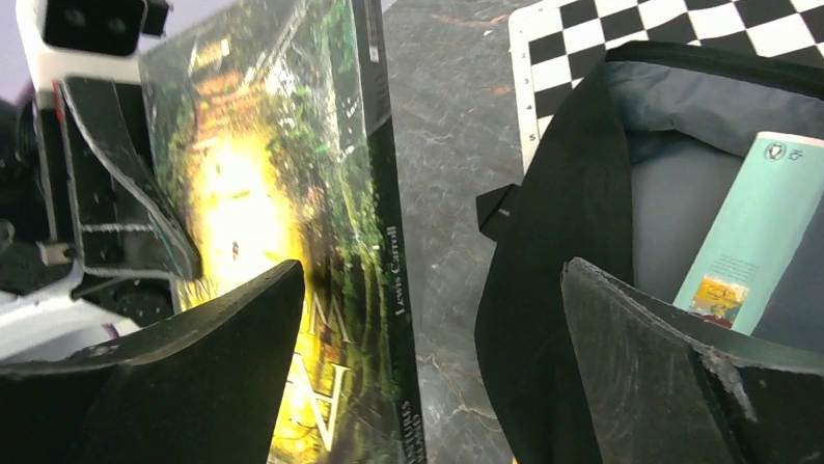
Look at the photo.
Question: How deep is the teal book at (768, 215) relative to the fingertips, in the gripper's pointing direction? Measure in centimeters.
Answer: It's 7.3 centimeters.

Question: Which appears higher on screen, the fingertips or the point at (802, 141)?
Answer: In the picture, the point at (802, 141) appears higher than the fingertips.

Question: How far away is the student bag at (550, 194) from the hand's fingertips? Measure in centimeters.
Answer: 21.5 centimeters.

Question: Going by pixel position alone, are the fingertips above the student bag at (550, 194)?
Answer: No.

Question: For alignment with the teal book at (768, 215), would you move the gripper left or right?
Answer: Confirmed: right.

